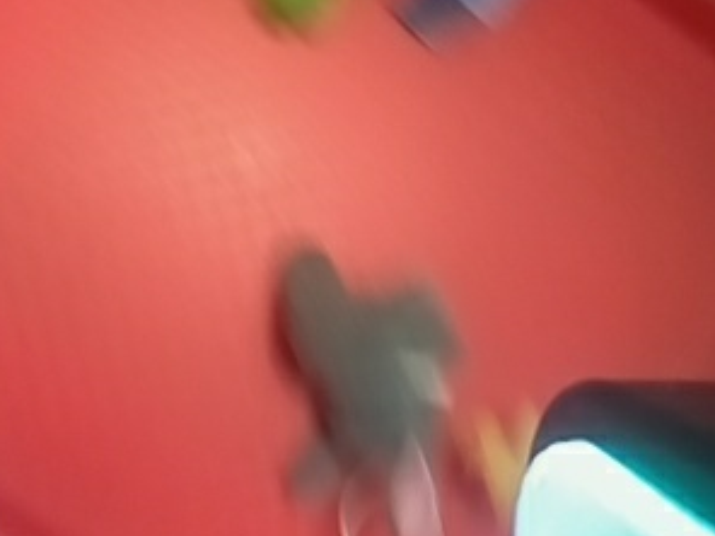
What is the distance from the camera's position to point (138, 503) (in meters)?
0.26

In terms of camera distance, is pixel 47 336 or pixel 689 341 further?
pixel 689 341

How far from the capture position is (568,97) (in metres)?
0.32

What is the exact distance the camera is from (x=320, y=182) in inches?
11.22

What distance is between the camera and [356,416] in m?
0.26

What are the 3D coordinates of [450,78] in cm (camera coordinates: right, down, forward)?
(3.5, -7.0, 30.2)

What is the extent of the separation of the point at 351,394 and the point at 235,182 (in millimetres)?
81

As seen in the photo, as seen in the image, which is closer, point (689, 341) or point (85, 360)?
point (85, 360)

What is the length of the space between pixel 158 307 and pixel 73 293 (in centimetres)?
2.9

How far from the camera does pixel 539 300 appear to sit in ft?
1.02

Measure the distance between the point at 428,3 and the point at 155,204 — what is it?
0.408ft

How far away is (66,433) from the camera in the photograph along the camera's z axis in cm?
25.5

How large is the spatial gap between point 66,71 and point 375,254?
12.6cm

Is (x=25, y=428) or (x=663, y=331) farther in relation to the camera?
(x=663, y=331)

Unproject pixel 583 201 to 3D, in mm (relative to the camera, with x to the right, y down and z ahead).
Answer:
(85, -25, 319)

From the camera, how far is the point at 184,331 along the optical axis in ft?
0.88

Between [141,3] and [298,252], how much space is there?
0.10m

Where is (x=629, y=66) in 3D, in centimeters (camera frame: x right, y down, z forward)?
(10.8, -7.9, 32.8)

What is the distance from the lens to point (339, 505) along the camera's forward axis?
284 millimetres

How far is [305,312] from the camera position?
263mm

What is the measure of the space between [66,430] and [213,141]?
4.30 inches
